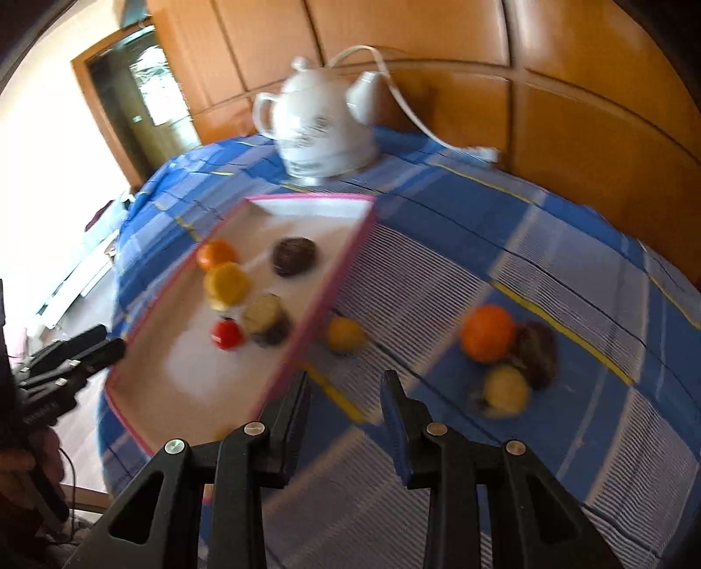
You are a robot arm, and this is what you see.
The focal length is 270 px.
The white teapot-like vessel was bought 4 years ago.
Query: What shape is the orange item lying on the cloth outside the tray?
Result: It is round, like a ball.
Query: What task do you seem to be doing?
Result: Sorting fruit-like items into a tray
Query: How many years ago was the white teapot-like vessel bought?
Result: 4 years ago
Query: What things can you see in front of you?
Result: I can see a white teapot-like vessel, a shallow tray, several round fruit-like items, a checked cloth, wooden panels and black gripper jaws.
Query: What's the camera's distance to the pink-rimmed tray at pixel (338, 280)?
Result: Approximately 21.5 cm.
